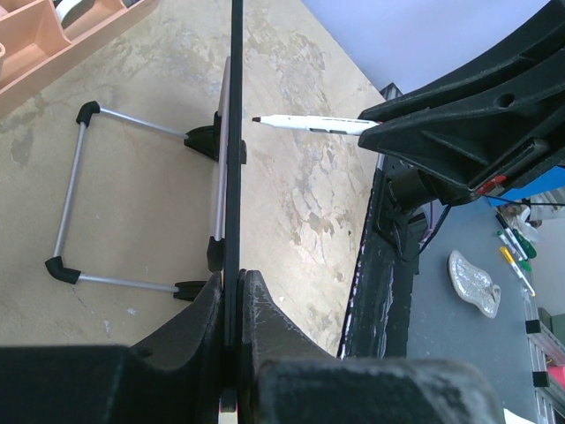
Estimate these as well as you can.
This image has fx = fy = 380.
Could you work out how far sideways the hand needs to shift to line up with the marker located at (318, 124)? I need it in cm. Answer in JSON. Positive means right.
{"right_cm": 4.4}

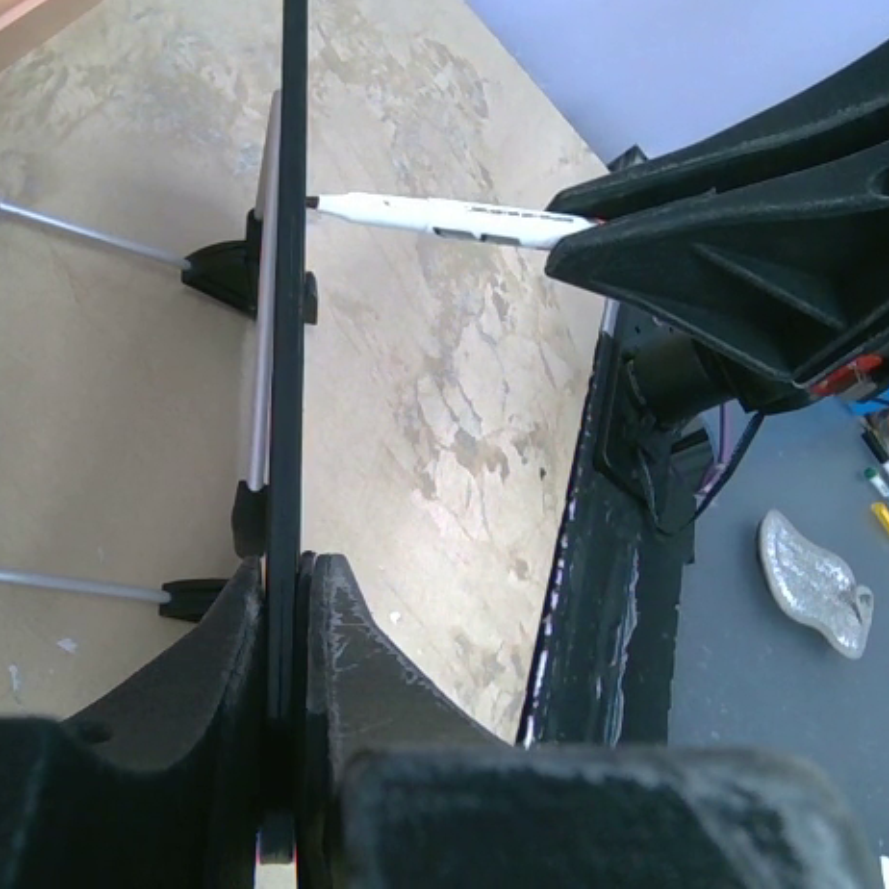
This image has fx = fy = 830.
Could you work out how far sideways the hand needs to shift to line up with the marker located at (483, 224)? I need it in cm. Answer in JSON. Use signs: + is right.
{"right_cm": 4.5}

